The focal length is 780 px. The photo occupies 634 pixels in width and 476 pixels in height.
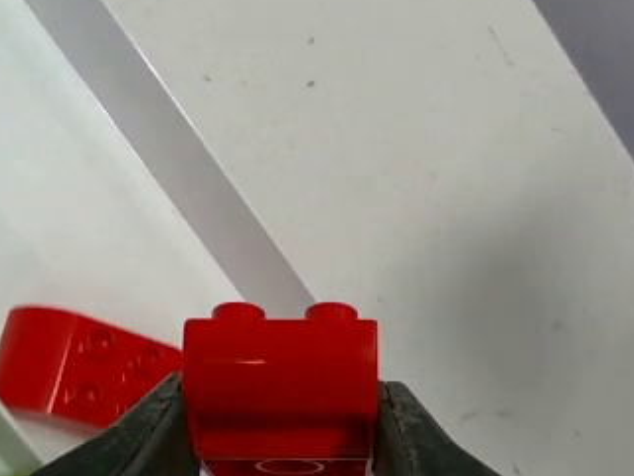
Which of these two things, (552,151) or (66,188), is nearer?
(66,188)

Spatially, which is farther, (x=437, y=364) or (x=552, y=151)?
(x=552, y=151)

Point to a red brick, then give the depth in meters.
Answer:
(279, 394), 0.120 meters

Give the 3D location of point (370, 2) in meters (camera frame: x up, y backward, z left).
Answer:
(0.111, -0.380, -0.025)

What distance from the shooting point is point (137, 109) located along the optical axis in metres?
0.269

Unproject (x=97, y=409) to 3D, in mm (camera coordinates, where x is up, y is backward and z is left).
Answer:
(-49, -219, 63)

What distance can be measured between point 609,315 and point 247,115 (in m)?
0.235

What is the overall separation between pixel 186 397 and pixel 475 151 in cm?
29.3

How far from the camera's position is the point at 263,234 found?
26.0 cm

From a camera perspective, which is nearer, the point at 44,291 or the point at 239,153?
the point at 44,291

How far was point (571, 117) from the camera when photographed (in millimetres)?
458

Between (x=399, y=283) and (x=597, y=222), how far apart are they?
165 millimetres

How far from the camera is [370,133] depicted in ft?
1.159

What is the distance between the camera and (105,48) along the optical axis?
0.262m

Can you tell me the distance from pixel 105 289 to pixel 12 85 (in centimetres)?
7.3

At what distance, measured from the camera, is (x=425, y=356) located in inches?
13.07

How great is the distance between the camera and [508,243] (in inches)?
15.28

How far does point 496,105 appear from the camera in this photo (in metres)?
0.418
